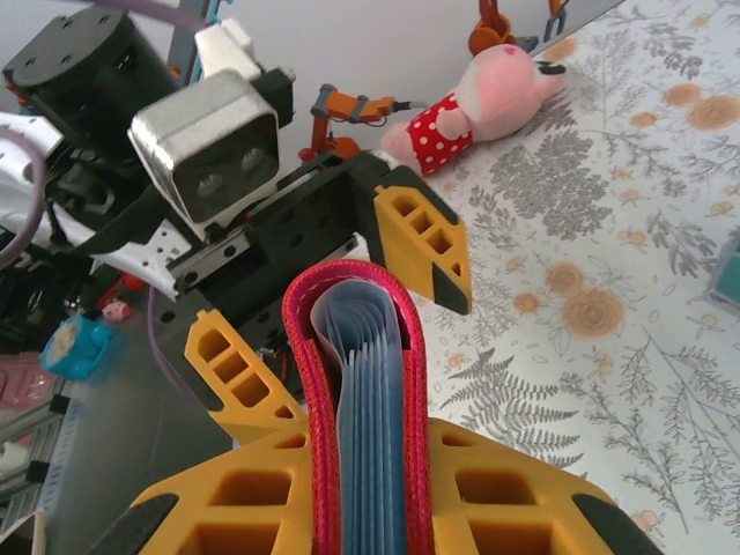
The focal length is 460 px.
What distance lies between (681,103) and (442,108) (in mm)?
233

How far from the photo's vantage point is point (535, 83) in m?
0.468

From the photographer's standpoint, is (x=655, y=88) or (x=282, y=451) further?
(x=655, y=88)

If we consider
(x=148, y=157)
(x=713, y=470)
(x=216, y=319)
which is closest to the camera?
(x=148, y=157)

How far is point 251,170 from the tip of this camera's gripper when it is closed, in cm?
11.2

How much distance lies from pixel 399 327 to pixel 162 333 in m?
0.133

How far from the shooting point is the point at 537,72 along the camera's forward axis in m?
0.468

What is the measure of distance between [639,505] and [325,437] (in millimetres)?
318

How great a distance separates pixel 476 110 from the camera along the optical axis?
48.2 centimetres

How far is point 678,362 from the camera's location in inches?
12.71

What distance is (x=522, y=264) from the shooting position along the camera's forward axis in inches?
17.10

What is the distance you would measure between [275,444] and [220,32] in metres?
0.145

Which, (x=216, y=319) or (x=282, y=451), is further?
(x=216, y=319)

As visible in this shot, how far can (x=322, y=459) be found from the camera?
6.0cm

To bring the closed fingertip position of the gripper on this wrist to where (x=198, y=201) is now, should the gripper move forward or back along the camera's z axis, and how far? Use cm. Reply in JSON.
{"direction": "forward", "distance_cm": 6.6}

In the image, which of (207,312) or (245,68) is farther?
(207,312)

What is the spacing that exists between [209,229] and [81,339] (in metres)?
0.717

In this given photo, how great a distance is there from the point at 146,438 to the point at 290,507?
635 mm

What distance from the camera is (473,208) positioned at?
0.503 m

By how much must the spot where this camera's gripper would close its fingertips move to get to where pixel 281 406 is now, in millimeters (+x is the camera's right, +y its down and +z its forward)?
(-33, 12, 69)

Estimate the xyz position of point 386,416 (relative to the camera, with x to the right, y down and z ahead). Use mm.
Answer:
(2, 19, 63)

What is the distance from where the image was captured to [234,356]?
0.170m

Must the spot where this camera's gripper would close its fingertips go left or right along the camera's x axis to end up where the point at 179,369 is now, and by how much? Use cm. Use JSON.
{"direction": "left", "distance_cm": 7.0}

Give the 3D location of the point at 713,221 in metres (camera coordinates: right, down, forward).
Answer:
(0.273, -0.044, 0.360)

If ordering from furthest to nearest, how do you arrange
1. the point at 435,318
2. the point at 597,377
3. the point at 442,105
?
the point at 442,105 → the point at 435,318 → the point at 597,377

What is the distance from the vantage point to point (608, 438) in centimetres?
32.1

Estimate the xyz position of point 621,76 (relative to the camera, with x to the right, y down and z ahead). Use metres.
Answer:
(0.271, -0.216, 0.488)
